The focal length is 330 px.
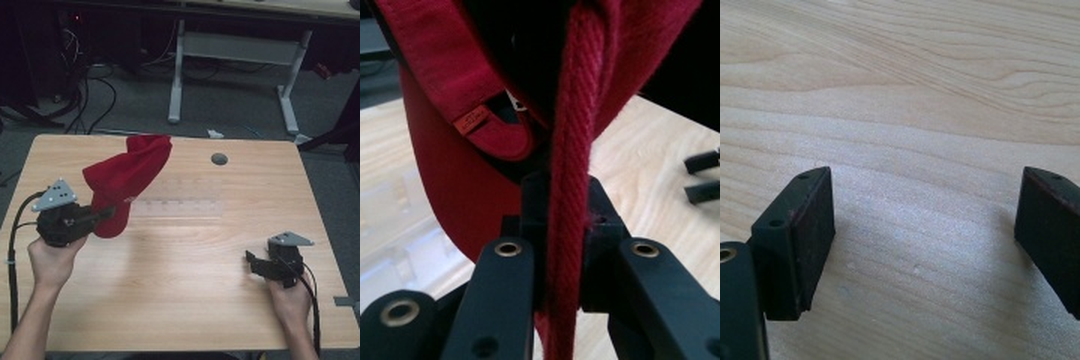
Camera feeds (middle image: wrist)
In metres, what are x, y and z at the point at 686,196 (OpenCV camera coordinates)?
(0.239, 0.028, 0.544)

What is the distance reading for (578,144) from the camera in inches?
2.75

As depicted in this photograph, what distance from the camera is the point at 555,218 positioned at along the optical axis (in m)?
0.075

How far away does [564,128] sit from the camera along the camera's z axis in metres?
0.070

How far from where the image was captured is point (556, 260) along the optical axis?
0.077 m

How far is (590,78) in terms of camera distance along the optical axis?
0.217 feet

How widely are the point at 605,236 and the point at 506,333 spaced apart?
39 millimetres

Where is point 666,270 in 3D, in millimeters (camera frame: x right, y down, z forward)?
(27, 19, 70)

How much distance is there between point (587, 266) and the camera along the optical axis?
0.274 ft

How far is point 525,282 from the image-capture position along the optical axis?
6.4cm

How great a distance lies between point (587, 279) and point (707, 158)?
0.542 metres

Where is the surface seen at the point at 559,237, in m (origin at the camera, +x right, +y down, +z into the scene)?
(0.005, 0.013, 0.075)

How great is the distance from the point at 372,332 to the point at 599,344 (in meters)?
0.348

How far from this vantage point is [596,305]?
0.286ft

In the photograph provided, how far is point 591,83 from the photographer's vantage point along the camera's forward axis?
0.067 metres
